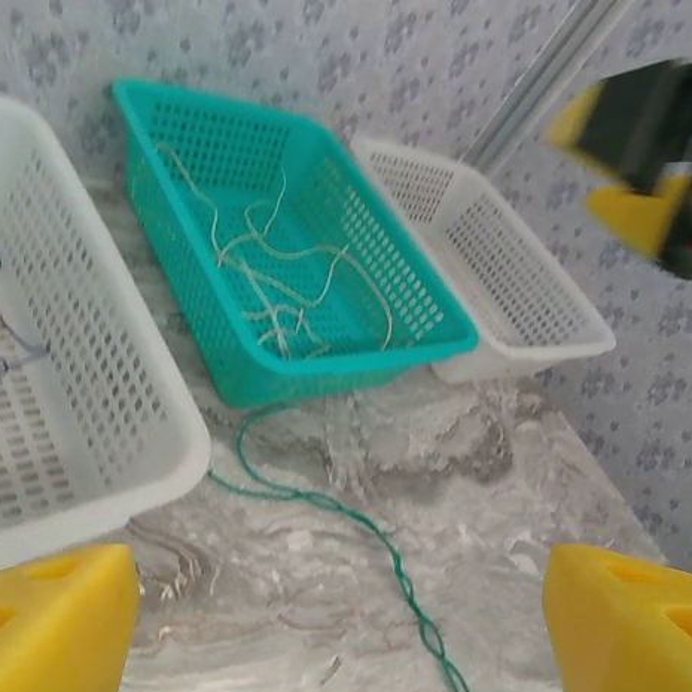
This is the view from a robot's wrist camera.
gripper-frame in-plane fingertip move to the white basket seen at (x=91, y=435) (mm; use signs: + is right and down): -162, 139
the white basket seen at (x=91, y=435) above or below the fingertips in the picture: above
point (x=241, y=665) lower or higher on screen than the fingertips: lower
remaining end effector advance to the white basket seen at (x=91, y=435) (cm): 25.3
